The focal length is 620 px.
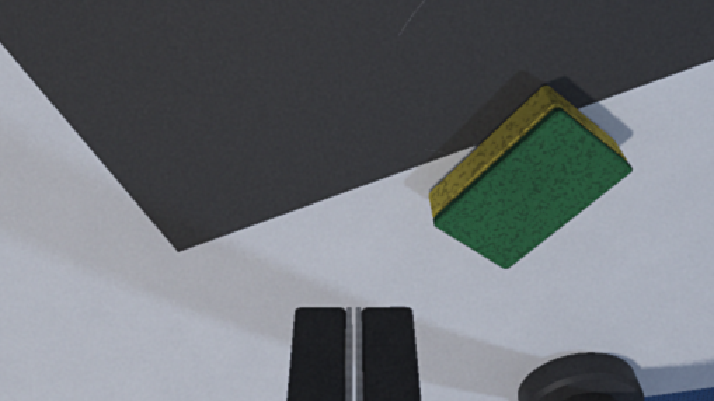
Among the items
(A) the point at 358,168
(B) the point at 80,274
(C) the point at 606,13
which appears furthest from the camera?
(B) the point at 80,274

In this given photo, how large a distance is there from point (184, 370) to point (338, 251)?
16.3 cm

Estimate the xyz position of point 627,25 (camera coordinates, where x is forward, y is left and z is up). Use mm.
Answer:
(296, -129, 83)

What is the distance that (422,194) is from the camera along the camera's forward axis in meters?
0.358

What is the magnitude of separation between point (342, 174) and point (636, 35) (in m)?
0.164

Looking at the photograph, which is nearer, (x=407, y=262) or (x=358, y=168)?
(x=358, y=168)

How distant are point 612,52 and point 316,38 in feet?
0.476

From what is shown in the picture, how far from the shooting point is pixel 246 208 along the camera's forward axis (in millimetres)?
360

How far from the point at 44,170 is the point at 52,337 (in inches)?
5.71

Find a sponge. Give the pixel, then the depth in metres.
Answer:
(528, 180), 0.317 metres

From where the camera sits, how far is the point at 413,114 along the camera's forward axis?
1.061 feet

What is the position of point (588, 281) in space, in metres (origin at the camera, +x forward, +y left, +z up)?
(0.407, -0.152, -0.053)

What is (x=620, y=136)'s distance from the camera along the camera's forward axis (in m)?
0.337

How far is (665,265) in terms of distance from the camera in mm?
400

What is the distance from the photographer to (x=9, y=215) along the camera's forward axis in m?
0.360

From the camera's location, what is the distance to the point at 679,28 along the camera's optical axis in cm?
29.8

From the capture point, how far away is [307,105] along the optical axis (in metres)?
0.319

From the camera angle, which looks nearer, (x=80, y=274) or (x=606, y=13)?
(x=606, y=13)
